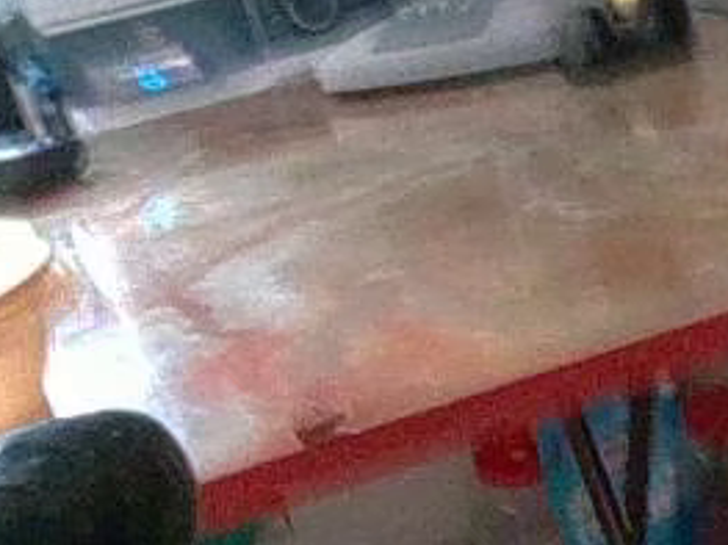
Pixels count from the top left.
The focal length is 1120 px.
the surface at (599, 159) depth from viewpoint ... 60 cm.
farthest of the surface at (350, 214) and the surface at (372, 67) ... The surface at (372, 67).
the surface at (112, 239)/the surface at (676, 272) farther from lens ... The surface at (112, 239).
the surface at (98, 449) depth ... 9 cm.
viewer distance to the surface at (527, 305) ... 44 cm.
